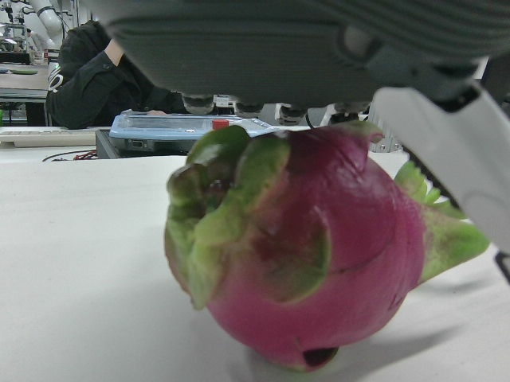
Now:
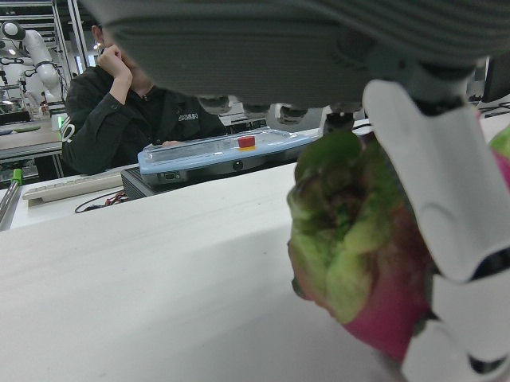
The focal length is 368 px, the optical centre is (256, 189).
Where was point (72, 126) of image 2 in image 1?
[60, 77]
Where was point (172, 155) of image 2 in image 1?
[147, 124]
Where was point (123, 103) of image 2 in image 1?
[116, 64]
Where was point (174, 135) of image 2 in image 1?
[163, 106]
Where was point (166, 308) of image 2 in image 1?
[73, 264]
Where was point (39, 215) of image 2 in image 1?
[4, 158]
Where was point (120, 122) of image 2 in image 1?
[110, 83]
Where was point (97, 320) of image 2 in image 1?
[4, 262]
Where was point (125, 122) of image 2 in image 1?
[115, 83]
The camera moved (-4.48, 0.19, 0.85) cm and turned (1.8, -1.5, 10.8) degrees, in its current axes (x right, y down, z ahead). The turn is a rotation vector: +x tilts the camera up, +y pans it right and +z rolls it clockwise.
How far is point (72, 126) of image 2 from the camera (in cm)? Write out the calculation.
In image 1: (60, 77)
Lens distortion: small
Corrected for the turn = (60, 77) rotated by (-1.8, 1.5, -10.8) degrees = (58, 128)
Shift in x = 58 - 72 = -14 px
Pixels from centre = 58 - 256 = -198 px
Depth = (focal length · move right - pixels from centre · move ahead) / shift = (368 · (-4.48) - (-198) · 0.85) / (-14) = (-1648.64 - (-168.3)) / (-14) = -1480.34 / (-14) = 105.7 cm
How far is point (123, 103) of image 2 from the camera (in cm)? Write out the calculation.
In image 1: (116, 64)
Lens distortion: small
Corrected for the turn = (116, 64) rotated by (-1.8, 1.5, -10.8) degrees = (109, 105)
Shift in x = 109 - 123 = -14 px
Pixels from centre = 109 - 256 = -147 px
Depth = (focal length · move right - pixels from centre · move ahead) / shift = (368 · (-4.48) - (-147) · 0.85) / (-14) = (-1648.64 - (-124.95)) / (-14) = -1523.69 / (-14) = 108.8 cm
